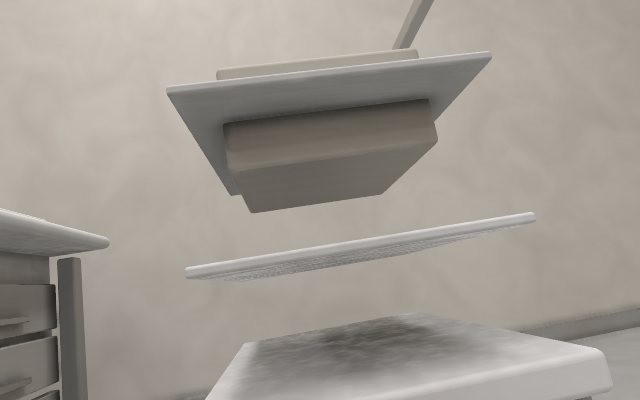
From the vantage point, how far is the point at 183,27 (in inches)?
92.37

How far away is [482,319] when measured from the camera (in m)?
2.141

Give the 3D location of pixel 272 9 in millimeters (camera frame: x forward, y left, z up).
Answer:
(2420, 288, 1156)

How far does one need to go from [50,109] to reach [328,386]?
92.56 inches

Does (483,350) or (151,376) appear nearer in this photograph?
(483,350)

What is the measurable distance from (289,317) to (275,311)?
0.258 ft

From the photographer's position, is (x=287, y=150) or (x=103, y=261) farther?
(x=103, y=261)

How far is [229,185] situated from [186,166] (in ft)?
4.198

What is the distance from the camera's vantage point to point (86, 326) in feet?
6.467

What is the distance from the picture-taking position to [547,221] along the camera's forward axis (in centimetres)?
228.7

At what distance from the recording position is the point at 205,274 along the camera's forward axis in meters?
0.480

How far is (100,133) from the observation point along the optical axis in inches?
85.64

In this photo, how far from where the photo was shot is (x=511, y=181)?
232.0 cm

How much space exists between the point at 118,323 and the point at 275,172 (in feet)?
5.710

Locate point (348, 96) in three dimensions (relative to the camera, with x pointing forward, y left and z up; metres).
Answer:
(0.616, -0.044, 0.160)

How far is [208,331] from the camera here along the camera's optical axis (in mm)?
2014

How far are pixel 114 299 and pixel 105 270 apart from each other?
0.155 metres

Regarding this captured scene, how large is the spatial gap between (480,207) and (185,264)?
1651 mm

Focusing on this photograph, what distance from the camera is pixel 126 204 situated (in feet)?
6.919

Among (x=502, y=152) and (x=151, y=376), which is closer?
(x=151, y=376)

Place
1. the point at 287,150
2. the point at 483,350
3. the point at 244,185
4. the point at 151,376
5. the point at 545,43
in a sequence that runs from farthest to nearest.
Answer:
1. the point at 545,43
2. the point at 151,376
3. the point at 244,185
4. the point at 287,150
5. the point at 483,350

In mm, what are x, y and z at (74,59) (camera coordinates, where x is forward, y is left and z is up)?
(2250, 1385, 792)

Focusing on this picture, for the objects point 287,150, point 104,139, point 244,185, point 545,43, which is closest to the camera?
point 287,150
